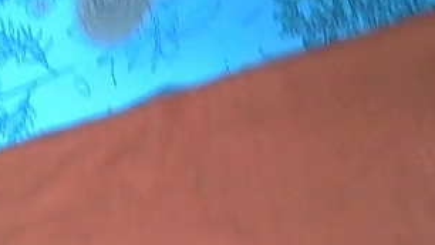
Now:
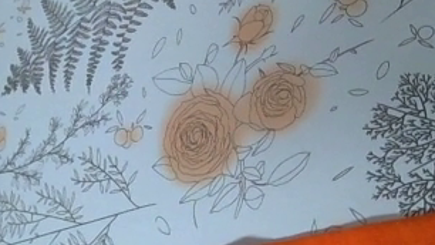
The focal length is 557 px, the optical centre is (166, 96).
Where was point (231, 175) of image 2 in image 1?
[145, 30]
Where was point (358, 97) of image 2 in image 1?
out of view
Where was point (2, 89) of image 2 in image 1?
out of view
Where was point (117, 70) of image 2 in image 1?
out of view
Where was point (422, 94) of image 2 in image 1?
out of view
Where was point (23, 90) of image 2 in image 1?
out of view
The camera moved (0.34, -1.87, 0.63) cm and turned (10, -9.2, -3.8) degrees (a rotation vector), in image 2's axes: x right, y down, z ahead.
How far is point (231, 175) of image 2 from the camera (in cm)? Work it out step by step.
Match in image 1: (145, 30)
Lens distortion: small
With the camera's turn undone = (145, 30) rotated by (-10, 9.2, 3.8) degrees = (236, 129)
Parallax in y = 129 − 175 = -46 px
Pixels from centre = 129 − 96 = 33 px
Depth = (focal length × move down − pixels from centre × move ahead) ÷ parallax = (557 × (-1.87) − 33 × 0.63) ÷ (-46) = (-1041.59 − 20.79) ÷ (-46) = -1062.38 ÷ (-46) = 23.1 cm
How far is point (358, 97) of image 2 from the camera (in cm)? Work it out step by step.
Match in image 1: out of view, so can't triangulate
Depth by eye ≈ 21.4 cm
